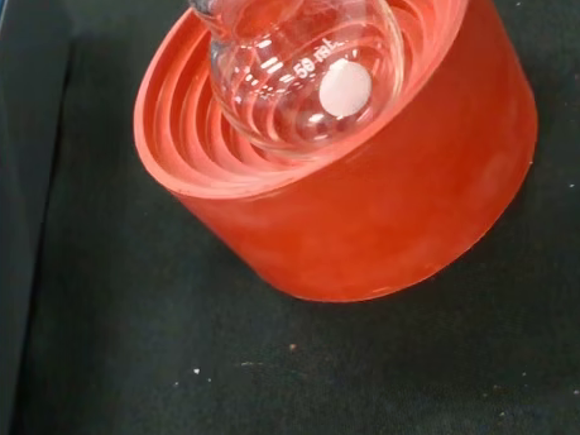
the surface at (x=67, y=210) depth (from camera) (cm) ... 28.3
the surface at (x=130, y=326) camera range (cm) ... 23.1
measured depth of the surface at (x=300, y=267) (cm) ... 18.6
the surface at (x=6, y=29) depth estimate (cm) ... 29.1
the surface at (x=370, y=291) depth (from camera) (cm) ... 19.0
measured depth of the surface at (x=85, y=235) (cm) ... 26.8
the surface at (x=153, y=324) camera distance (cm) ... 22.7
